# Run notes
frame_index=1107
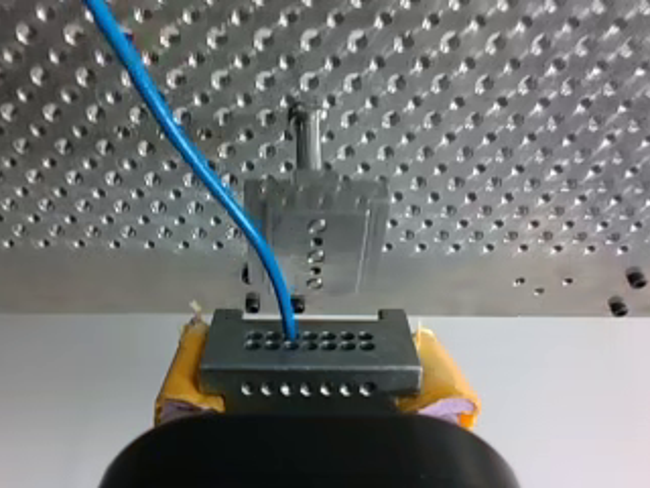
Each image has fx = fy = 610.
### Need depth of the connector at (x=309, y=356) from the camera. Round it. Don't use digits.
eleven centimetres

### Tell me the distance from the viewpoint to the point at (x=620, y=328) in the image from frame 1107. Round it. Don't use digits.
sixty-five centimetres

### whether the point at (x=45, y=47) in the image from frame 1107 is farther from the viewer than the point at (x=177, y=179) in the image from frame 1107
no

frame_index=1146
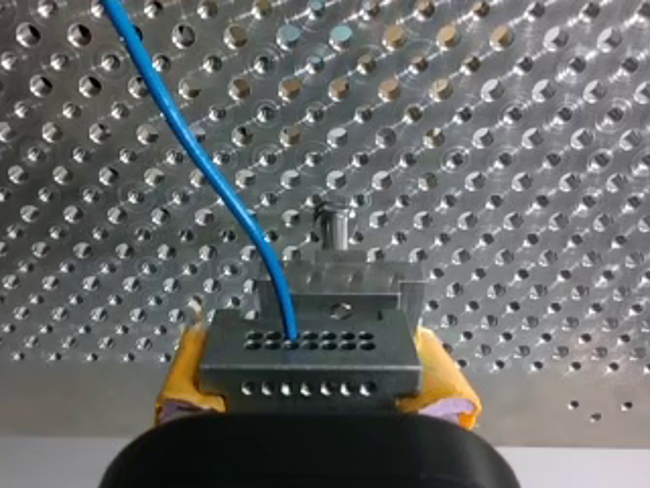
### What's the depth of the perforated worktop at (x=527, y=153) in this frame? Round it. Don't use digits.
twenty-seven centimetres

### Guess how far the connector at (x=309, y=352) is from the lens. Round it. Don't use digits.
twelve centimetres

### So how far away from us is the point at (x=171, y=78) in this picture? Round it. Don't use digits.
twenty-five centimetres

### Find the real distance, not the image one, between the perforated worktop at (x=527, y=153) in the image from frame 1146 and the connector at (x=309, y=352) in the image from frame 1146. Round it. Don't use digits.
eighteen centimetres

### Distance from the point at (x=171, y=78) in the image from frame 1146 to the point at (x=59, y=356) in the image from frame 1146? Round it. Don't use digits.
eighteen centimetres

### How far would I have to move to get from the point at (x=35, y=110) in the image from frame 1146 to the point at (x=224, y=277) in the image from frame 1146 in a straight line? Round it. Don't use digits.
eleven centimetres

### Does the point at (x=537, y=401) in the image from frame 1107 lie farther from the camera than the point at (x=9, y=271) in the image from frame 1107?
yes

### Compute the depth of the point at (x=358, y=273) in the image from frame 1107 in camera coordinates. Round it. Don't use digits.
twenty-one centimetres

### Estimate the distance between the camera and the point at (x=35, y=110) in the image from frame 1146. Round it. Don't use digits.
twenty-five centimetres

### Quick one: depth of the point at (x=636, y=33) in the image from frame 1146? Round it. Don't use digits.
twenty-four centimetres

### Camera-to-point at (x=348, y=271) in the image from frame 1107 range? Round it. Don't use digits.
twenty-one centimetres

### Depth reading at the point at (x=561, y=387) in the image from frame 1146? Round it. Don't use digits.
thirty-five centimetres

